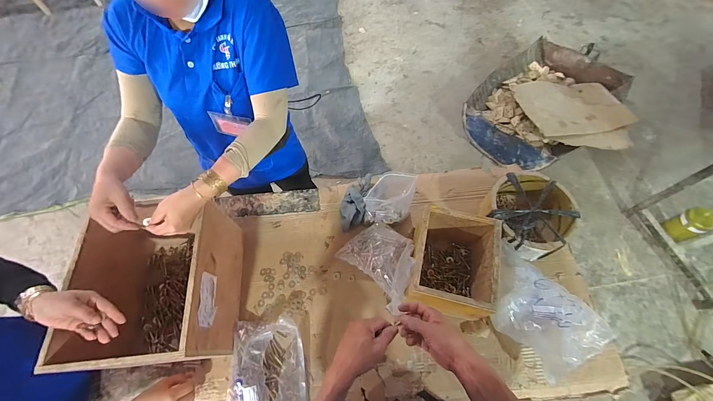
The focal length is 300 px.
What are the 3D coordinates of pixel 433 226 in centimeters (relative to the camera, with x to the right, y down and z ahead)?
(19.0, 6.6, 74.9)

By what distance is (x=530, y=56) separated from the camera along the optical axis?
1947 mm

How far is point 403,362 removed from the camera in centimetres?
71.6

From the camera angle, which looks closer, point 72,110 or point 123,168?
point 123,168

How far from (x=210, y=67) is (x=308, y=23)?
194.6cm

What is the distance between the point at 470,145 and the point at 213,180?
1.616 meters

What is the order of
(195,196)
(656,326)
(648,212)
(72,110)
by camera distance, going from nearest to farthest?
1. (195,196)
2. (656,326)
3. (648,212)
4. (72,110)

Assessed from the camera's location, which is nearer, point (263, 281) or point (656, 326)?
point (263, 281)

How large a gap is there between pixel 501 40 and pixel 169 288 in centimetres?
252.5

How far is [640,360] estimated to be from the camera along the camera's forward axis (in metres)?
1.360

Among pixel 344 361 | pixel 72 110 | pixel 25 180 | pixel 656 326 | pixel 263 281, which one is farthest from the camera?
pixel 72 110

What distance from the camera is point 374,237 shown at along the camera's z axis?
772 mm

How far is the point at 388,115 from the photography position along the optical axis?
2.010 m

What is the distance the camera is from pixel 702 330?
142.8 centimetres

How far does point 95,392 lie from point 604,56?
2.984 meters

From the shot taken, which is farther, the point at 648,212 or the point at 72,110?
the point at 72,110

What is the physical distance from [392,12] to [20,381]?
8.801ft

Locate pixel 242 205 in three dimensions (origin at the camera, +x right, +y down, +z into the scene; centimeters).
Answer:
(-34.6, 1.4, 91.5)

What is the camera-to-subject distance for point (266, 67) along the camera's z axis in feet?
2.092

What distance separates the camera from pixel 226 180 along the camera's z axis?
61.7 centimetres

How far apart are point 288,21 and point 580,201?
2279 millimetres

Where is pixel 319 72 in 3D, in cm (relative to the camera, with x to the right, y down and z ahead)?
(-26.2, -89.9, 212.3)

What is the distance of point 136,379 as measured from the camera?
0.709 meters
